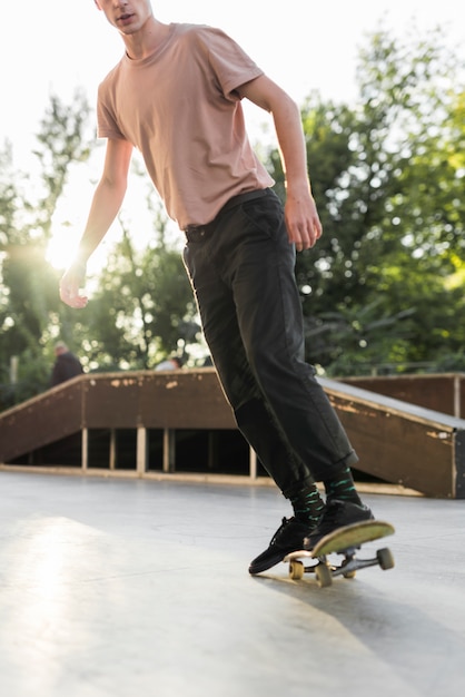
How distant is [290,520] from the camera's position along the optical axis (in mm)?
2840

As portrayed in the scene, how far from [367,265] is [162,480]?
2077 cm

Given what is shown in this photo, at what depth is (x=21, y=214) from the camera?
109 ft

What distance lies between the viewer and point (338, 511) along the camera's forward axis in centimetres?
245

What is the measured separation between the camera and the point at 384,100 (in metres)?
30.4

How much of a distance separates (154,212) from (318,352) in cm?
828

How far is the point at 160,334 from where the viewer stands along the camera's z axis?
93.4 feet

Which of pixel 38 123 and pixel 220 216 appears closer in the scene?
pixel 220 216

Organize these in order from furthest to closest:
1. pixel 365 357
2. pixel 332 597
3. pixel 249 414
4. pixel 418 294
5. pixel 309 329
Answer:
pixel 418 294
pixel 309 329
pixel 365 357
pixel 249 414
pixel 332 597

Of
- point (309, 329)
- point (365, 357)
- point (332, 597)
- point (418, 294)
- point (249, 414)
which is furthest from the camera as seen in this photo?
point (418, 294)

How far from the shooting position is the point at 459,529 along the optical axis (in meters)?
4.16

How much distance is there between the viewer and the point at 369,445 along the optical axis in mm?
6492

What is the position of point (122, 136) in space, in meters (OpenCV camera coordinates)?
(-0.38, -0.73, 3.16)

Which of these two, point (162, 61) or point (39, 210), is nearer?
point (162, 61)

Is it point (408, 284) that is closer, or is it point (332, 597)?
point (332, 597)

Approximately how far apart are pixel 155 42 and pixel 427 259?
2925 cm

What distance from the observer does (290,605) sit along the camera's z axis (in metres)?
2.34

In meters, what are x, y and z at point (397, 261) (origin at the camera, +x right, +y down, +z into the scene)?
(5.46, -2.88, 30.14)

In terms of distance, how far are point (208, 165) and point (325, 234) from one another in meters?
25.2

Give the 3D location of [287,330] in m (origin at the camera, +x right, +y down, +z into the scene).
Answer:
(0.16, -0.05, 2.63)

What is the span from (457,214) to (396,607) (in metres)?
30.4

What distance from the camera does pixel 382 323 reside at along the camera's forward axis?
21.2 meters

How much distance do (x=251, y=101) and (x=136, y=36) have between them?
438mm
